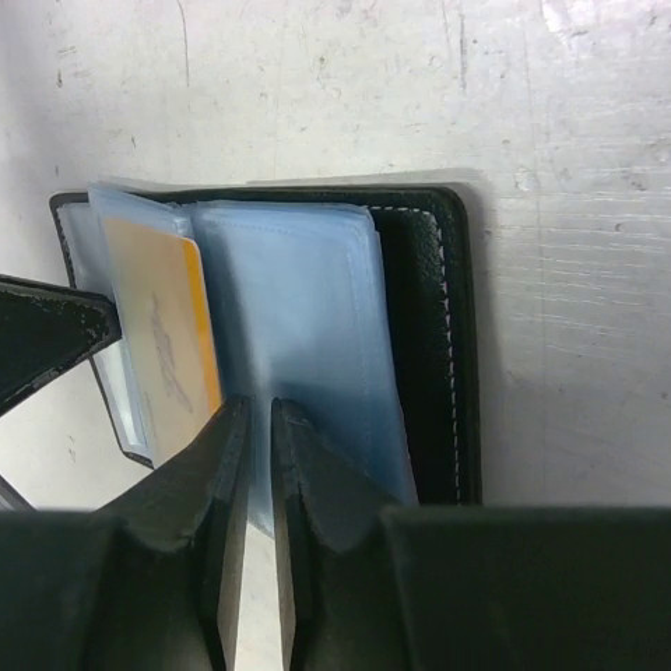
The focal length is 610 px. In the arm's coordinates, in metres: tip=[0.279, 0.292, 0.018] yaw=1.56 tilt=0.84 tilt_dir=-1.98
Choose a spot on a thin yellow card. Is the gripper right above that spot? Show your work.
Thin yellow card: pixel (155, 259)
Going straight down, the gripper lands at: (263, 406)
Offset right in the picture ≈ -0.040 m
Offset up in the picture ≈ 0.026 m
Picture right, in the arm's axes = (cos(yaw), sin(yaw)) = (cos(1.56), sin(1.56)) = (0.011, 1.000)
Picture up, in the arm's axes = (-sin(yaw), cos(yaw)) = (-1.000, 0.011)
Move = offset right * picture right + offset up * picture up = -0.040 * (0.011, 1.000) + 0.026 * (-1.000, 0.011) = (-0.026, -0.040) m
Target = tip + move = (0.279, 0.292) + (-0.026, -0.040) = (0.253, 0.252) m
Distance to move = sqrt((-0.026)^2 + (-0.040)^2) = 0.048 m
Lined up (within 0.02 m)? 0.048 >= 0.02, so no
